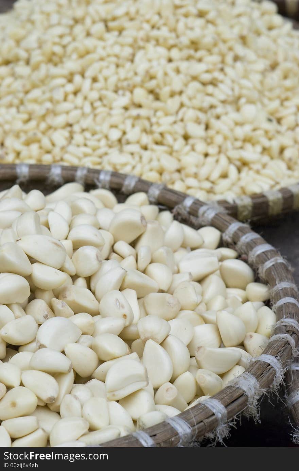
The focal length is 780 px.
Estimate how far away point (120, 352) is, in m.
0.410
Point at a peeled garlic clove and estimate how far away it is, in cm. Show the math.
Position in the image: (44, 249)
Opposite edges: (19, 238), (65, 259)
Apparent span = sqrt((65 - 19)**2 + (259 - 238)**2) = 51 px
Physical span ~ 2.8 cm
Distance from the camera = focal length * physical span / apparent span = 780 * 2.8 / 51 = 42.8 cm
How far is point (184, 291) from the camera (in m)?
0.459
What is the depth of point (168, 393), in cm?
40.5
